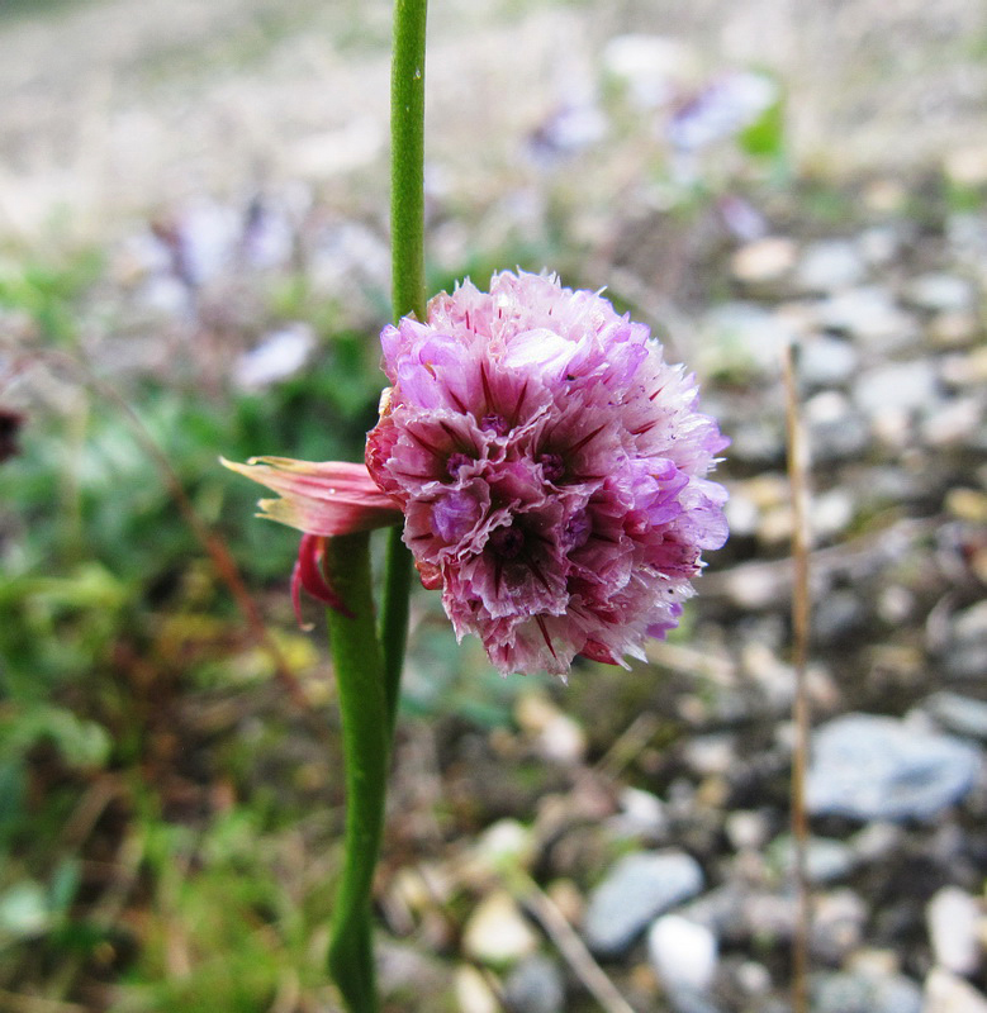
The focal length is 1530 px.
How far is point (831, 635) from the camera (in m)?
0.29
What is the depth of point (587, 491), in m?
0.14
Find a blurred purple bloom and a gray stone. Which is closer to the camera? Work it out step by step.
Blurred purple bloom: pixel (720, 110), depth ≈ 37.4 cm
Gray stone: pixel (637, 897), depth ≈ 24.4 cm
Comparison: 24.4 < 37.4
Answer: gray stone
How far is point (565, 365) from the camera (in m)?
0.14
